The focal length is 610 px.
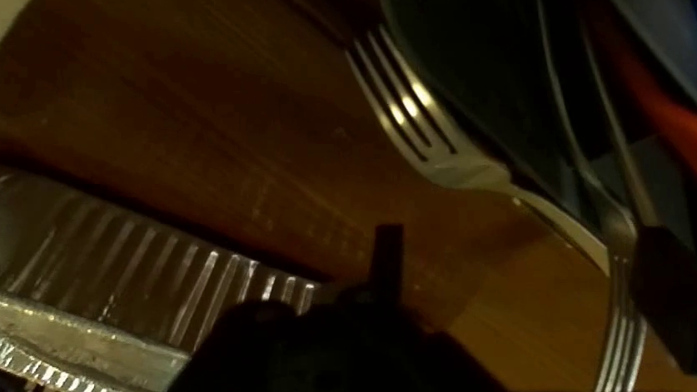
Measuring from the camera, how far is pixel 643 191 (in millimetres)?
173

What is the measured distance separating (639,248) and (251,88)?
0.450 feet

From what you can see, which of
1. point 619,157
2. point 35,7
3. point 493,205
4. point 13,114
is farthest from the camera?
point 13,114

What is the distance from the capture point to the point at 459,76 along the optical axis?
178 millimetres

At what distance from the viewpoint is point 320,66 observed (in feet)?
0.665

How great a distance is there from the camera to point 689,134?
0.523ft

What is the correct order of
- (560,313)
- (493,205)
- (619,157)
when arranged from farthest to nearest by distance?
(560,313), (493,205), (619,157)

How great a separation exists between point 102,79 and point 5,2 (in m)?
0.045

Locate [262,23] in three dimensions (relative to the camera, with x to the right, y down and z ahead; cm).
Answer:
(-2.6, -5.4, 19.4)

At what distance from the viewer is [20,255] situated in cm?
25.8

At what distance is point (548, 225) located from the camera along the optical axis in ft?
0.774

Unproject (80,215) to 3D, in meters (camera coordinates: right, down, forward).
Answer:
(-0.119, 0.009, 0.285)

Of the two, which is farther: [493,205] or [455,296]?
[455,296]

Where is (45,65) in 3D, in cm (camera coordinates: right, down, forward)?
(-10.9, -4.8, 23.3)

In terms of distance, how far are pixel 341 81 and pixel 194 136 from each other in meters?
0.073

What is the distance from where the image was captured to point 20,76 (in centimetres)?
24.1

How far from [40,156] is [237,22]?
0.454 ft

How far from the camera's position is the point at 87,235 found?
0.278 m

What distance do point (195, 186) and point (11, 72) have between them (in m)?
0.080

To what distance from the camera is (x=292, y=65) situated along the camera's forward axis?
205mm

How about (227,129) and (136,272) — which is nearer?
(227,129)

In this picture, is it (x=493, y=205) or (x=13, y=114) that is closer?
(x=493, y=205)

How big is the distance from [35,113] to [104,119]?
0.030 m
